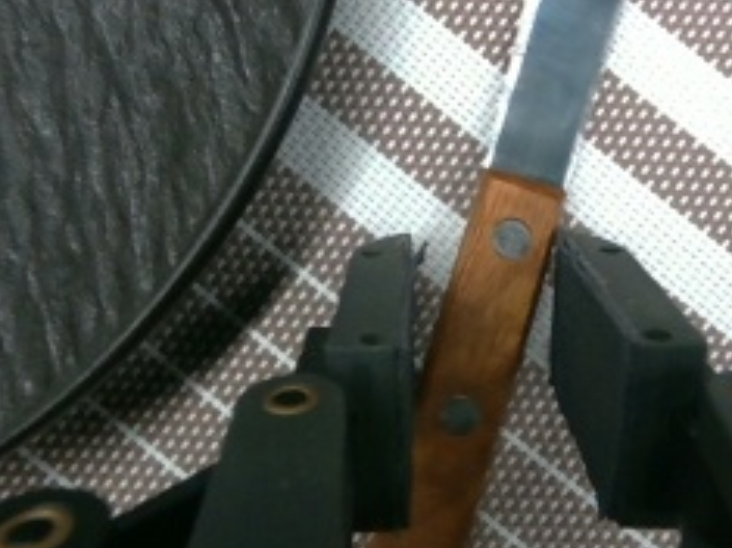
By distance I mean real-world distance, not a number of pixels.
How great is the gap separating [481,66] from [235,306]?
5.7cm

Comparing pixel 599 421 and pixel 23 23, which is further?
pixel 23 23

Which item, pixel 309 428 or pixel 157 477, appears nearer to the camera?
pixel 309 428

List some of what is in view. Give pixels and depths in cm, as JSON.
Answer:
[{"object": "blade", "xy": [580, 10], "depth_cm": 10.6}]

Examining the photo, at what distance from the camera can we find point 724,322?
0.107 meters

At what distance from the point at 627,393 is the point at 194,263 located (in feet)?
0.200

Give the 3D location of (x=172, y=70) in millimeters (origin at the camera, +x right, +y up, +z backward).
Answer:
(-28, 30, -102)

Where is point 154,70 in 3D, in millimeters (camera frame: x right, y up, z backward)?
(-31, 31, -102)

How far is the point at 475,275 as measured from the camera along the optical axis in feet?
0.298

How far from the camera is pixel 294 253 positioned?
0.113m

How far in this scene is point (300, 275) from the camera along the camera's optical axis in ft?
0.370

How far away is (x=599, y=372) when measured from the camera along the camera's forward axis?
0.077 meters

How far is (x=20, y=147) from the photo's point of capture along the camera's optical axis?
0.351 ft

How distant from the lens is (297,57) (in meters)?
0.091

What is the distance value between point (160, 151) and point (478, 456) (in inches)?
2.49

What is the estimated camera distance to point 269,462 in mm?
61

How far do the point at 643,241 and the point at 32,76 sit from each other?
0.100 meters

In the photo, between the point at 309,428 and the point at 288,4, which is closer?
the point at 309,428
